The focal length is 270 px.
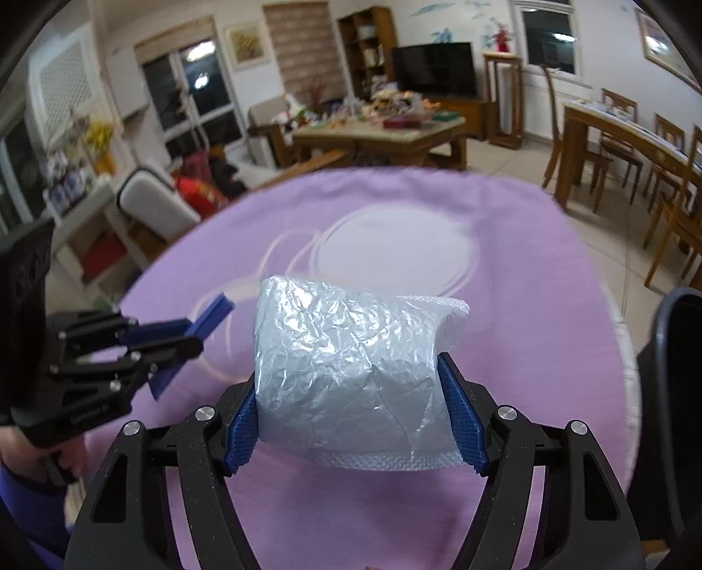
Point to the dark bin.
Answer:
(676, 351)

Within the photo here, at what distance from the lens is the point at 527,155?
214.9 centimetres

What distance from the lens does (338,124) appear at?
6.457ft

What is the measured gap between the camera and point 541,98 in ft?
6.23

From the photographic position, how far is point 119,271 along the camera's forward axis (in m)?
1.09

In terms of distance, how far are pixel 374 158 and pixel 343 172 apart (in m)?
1.74

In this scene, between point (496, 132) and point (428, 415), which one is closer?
point (428, 415)

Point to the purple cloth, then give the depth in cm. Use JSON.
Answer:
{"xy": [549, 263], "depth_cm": 18.9}

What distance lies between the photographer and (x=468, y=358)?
0.529 feet

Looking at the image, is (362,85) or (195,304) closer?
(195,304)

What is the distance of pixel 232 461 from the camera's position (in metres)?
0.06

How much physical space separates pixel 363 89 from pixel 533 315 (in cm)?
455.8

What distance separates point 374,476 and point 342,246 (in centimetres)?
20.8

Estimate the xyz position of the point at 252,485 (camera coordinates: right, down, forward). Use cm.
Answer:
(-6.0, 11.5, 12.5)

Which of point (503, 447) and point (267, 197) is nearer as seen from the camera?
point (503, 447)

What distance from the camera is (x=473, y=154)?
7.300ft

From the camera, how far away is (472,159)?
2.14 meters

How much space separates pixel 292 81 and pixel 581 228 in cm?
378.0

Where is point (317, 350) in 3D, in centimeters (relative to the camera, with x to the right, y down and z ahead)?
(-1.3, 2.1, 10.1)
